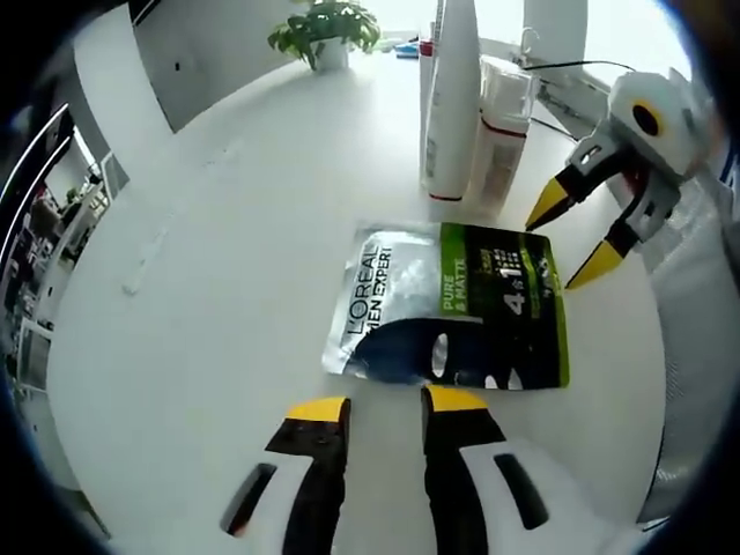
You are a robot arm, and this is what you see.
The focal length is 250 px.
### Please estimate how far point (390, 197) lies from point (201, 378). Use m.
0.212

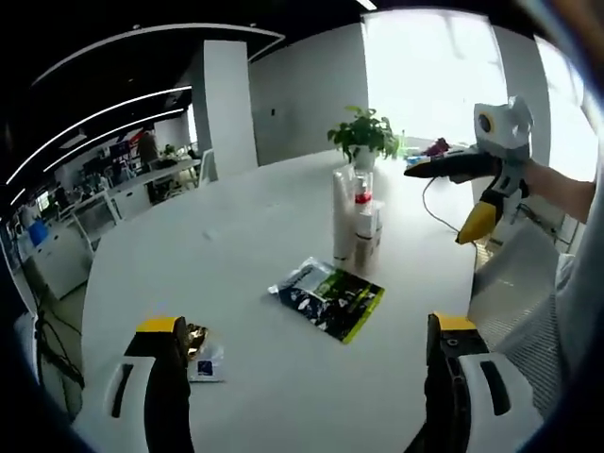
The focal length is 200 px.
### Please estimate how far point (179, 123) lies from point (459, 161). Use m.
5.553

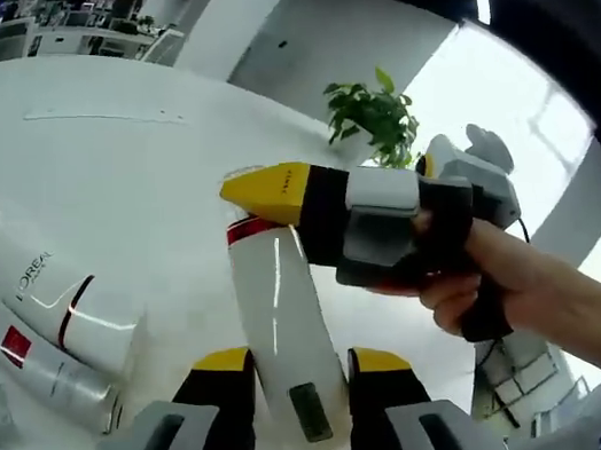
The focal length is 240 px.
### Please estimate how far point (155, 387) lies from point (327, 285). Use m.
0.180

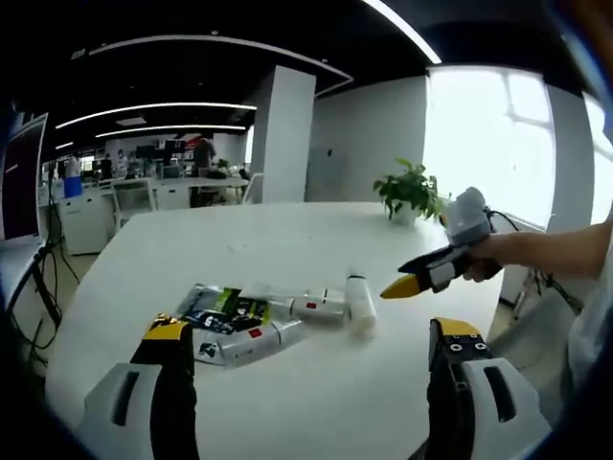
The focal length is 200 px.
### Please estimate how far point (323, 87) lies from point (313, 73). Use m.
0.740

